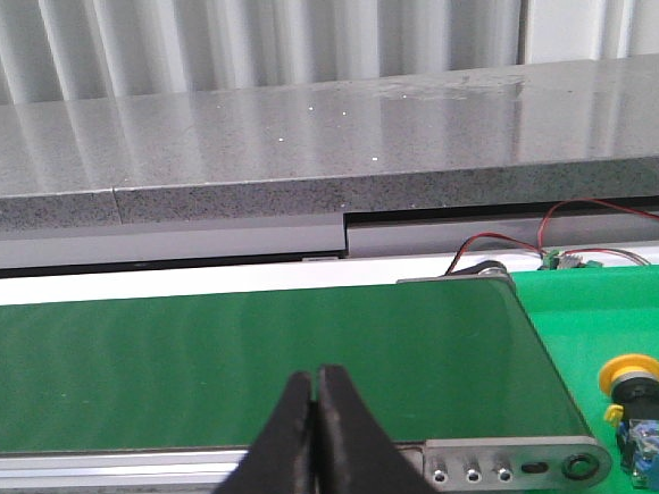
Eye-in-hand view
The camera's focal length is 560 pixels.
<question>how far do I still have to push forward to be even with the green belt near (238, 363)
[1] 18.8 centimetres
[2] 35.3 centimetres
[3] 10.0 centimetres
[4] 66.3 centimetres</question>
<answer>[1] 18.8 centimetres</answer>
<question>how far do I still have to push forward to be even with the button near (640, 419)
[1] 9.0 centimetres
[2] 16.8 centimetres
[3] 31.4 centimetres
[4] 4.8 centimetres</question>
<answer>[2] 16.8 centimetres</answer>
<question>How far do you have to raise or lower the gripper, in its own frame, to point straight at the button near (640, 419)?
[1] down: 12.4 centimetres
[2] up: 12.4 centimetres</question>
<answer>[1] down: 12.4 centimetres</answer>
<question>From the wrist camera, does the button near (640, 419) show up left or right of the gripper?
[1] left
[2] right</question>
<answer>[2] right</answer>
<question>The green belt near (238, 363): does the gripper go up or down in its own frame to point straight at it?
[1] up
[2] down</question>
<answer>[2] down</answer>
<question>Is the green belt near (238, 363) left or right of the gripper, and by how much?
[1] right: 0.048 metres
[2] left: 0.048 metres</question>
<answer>[2] left: 0.048 metres</answer>
